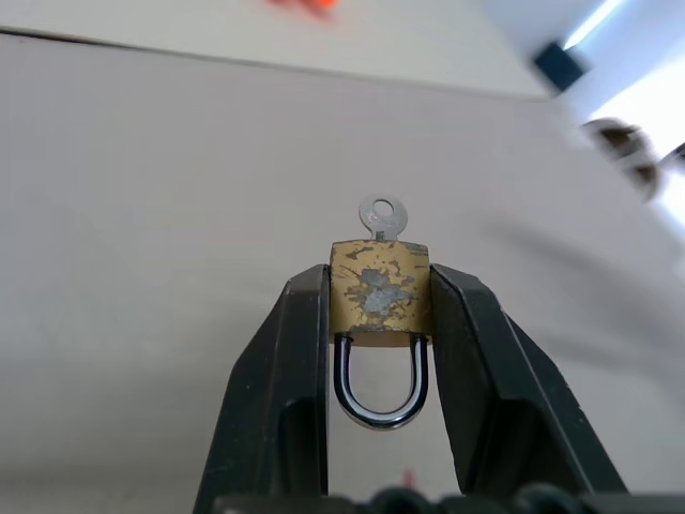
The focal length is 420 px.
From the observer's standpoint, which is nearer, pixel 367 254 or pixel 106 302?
pixel 367 254

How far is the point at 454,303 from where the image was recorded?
0.258 feet

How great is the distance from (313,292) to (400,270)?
2.3 cm

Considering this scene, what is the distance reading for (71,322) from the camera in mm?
109

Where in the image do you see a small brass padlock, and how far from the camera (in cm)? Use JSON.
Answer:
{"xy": [379, 291], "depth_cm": 9.1}

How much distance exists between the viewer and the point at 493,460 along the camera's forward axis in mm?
66

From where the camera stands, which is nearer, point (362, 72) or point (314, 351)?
point (314, 351)

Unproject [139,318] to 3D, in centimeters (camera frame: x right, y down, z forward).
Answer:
(-5.6, 1.7, 11.6)

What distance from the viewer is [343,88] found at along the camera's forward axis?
25.9cm

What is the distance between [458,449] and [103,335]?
0.091 m

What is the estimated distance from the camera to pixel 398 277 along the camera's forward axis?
3.64 inches

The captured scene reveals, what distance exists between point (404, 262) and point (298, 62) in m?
0.199

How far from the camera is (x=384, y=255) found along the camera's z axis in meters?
0.095

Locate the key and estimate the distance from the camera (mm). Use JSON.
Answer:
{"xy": [381, 217], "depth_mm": 108}

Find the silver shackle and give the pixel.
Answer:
(379, 388)

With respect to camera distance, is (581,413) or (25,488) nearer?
(581,413)

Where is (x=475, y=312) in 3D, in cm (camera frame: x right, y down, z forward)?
(2.3, 0.9, 7.4)

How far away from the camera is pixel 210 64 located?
0.206 m

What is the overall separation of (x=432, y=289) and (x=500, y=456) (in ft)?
0.119

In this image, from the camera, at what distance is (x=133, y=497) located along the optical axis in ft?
0.286
